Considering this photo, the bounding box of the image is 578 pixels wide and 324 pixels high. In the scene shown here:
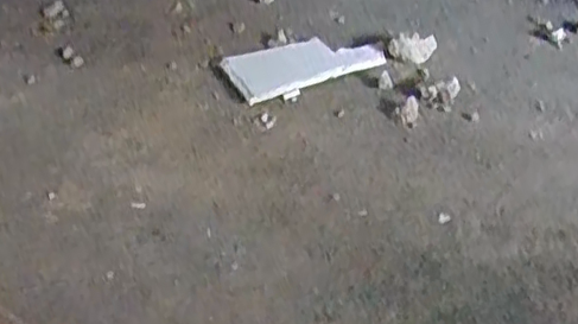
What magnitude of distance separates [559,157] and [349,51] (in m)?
0.33

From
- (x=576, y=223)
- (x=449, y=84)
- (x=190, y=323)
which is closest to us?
(x=190, y=323)

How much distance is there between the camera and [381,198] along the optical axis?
0.81 meters

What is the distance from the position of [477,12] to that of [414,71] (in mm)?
226

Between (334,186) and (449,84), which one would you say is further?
(449,84)

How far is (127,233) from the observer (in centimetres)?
77.5

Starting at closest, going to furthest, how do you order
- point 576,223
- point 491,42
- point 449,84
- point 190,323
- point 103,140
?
1. point 190,323
2. point 576,223
3. point 103,140
4. point 449,84
5. point 491,42

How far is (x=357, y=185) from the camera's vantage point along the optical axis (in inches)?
32.87

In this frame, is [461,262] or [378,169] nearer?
[461,262]

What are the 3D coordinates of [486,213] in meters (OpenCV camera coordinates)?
(0.221, 0.057, 0.799)

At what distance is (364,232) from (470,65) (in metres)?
0.37

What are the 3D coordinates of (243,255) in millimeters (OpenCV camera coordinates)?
(-47, 98, 748)

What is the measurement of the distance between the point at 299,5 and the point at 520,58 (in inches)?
13.66

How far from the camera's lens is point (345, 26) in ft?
3.65

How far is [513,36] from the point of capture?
3.640 ft

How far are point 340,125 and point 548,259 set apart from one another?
1.026ft

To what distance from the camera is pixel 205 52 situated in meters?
1.01

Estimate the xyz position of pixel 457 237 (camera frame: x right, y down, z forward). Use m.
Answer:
(0.183, 0.082, 0.771)

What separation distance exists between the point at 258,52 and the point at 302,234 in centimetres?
35.1

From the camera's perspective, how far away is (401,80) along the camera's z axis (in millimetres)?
1000

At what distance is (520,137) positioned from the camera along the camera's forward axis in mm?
894

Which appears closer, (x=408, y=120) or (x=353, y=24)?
(x=408, y=120)

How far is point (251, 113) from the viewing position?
3.058ft
